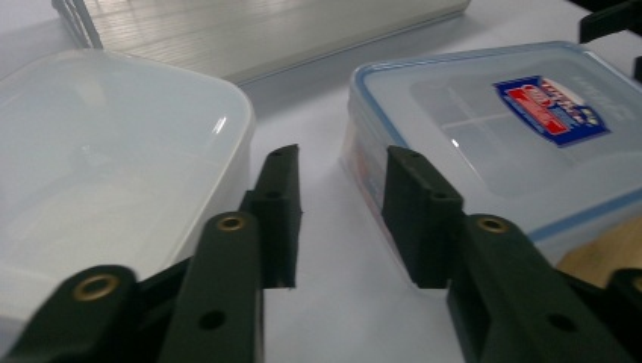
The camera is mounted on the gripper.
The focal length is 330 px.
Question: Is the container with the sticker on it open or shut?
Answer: The container with the sticker looks shut, with its lid on.

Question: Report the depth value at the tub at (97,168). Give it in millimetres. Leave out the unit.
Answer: 127

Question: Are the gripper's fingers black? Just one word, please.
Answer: Yes

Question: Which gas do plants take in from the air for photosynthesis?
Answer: Carbon dioxide

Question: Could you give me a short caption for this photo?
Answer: A black robotic gripper hovers over a pale surface with translucent plastic containers on either side.

